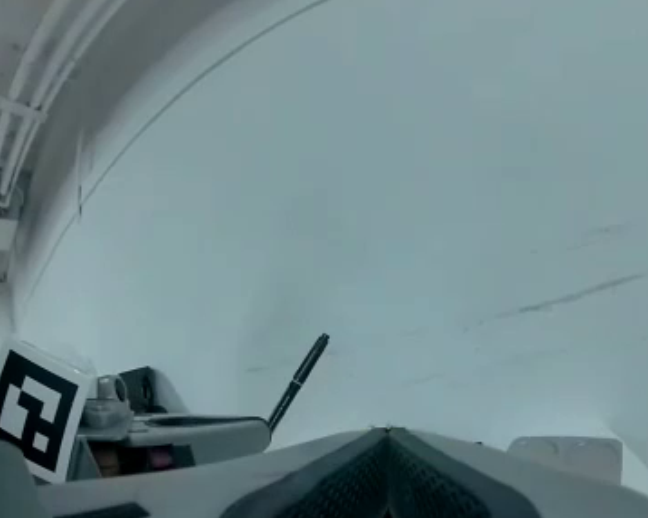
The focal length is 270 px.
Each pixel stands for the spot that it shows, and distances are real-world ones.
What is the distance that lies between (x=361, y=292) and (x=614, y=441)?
578mm

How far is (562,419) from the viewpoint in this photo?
1.246ft

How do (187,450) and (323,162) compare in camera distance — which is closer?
(187,450)

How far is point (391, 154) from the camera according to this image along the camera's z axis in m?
0.618

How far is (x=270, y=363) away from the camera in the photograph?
2.377 ft

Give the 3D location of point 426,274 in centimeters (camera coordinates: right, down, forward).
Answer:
(21.8, 3.1, 55.8)

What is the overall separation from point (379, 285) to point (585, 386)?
521 mm

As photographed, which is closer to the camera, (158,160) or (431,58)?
(431,58)

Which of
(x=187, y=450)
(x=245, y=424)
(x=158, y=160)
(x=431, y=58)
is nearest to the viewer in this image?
(x=187, y=450)

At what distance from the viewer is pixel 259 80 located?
843 millimetres

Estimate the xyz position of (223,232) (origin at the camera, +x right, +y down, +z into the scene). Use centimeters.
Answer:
(-30.4, -8.1, 83.7)

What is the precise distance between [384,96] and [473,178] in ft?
1.023

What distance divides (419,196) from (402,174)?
66mm

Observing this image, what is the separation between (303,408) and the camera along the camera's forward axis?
2.198 feet

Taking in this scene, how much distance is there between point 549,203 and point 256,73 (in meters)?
0.949

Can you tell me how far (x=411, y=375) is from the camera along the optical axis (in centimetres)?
54.9

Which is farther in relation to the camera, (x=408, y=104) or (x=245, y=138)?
(x=245, y=138)

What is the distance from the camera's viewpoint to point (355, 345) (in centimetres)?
61.7

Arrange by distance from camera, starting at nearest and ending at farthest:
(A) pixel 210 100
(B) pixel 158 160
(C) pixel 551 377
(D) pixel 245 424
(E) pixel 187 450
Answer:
(E) pixel 187 450 → (D) pixel 245 424 → (C) pixel 551 377 → (A) pixel 210 100 → (B) pixel 158 160

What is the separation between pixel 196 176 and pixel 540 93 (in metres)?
1.027

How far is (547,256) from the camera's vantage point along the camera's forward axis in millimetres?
441

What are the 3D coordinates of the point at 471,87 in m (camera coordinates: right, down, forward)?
(0.326, -0.422, 0.543)

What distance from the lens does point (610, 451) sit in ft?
0.657
